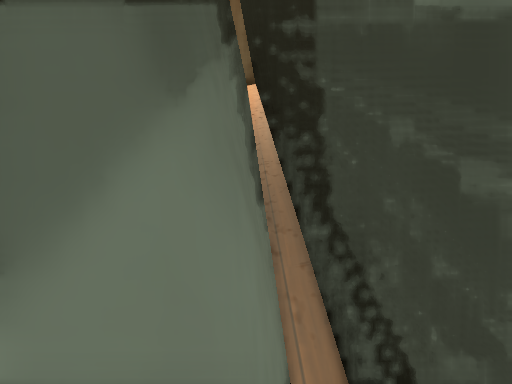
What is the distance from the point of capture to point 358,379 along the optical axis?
311 millimetres

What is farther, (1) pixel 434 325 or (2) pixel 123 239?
(1) pixel 434 325

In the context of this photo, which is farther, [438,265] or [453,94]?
[438,265]

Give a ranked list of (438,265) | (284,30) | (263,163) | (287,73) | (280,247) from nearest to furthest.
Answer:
(438,265) < (284,30) < (287,73) < (280,247) < (263,163)

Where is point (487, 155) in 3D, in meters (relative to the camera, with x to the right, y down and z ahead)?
(0.069, -0.011, 0.068)

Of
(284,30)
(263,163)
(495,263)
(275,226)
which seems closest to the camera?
(495,263)

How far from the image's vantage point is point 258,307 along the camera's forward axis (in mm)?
223

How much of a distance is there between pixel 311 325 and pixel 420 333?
0.41m

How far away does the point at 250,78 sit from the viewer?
2.59 meters

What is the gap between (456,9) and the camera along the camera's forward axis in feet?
0.23

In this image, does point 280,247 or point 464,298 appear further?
point 280,247

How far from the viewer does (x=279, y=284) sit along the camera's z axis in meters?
0.57

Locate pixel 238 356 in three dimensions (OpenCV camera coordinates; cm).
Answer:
(-0.9, 8.8, 12.3)

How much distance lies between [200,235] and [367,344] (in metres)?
0.24

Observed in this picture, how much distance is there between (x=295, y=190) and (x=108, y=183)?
59.7 centimetres

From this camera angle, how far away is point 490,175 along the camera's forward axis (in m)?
0.07

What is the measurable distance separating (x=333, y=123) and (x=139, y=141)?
0.17 m

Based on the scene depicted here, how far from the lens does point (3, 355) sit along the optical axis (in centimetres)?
2.7

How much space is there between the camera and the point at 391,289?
0.15m

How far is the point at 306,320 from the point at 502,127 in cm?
52.3

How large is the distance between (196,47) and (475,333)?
0.749 feet

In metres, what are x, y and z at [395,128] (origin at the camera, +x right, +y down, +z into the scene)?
(0.068, -0.031, 0.112)

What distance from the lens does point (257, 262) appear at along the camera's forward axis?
0.29m
